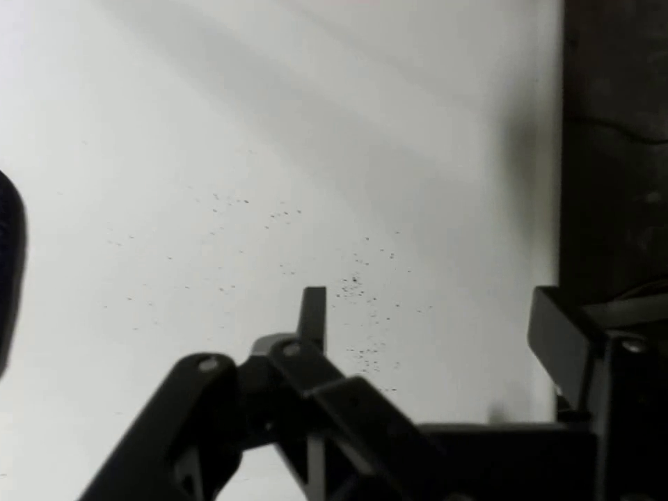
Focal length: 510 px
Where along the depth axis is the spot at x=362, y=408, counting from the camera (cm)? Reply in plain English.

The camera is separated from the spot at x=362, y=408 by 9.3 cm.

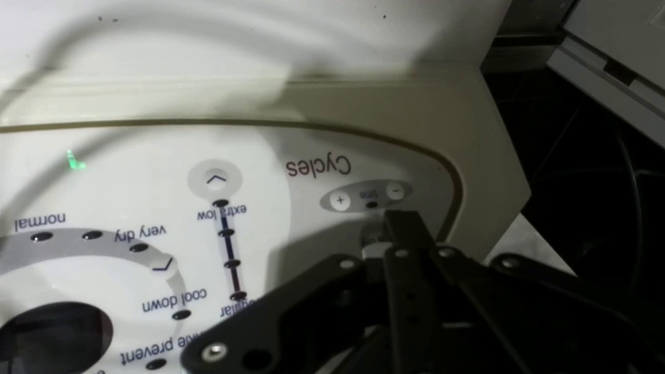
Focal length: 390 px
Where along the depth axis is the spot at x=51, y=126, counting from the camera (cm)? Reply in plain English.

The camera is separated from the spot at x=51, y=126 by 15.1 cm.

